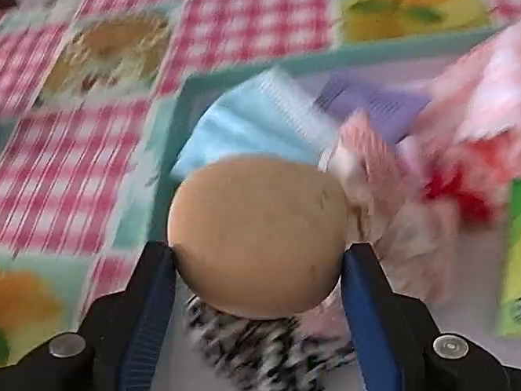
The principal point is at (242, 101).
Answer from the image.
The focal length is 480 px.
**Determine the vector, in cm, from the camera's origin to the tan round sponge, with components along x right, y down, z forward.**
(0.0, 2.4, 11.5)

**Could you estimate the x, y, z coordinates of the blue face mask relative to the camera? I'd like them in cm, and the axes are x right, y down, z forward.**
(0.8, -0.7, 24.2)

